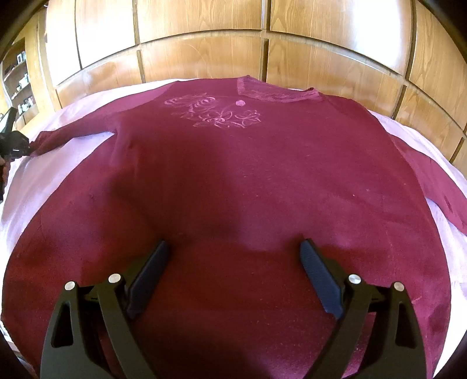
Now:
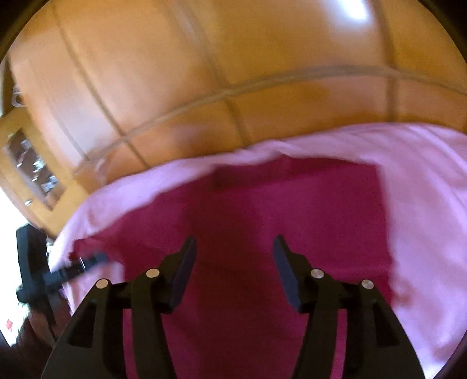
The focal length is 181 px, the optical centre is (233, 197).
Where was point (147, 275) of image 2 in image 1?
on the gripper
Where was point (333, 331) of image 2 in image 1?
on the gripper
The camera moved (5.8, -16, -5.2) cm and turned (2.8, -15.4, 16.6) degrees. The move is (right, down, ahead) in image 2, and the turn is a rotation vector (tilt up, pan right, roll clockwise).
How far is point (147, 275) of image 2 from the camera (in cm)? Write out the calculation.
Same point in image 1: it moves with the camera, so can't triangulate
Depth by eye ≈ 7.3 cm
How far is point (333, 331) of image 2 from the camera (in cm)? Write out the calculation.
Same point in image 1: it moves with the camera, so can't triangulate
Depth by eye ≈ 4.0 cm
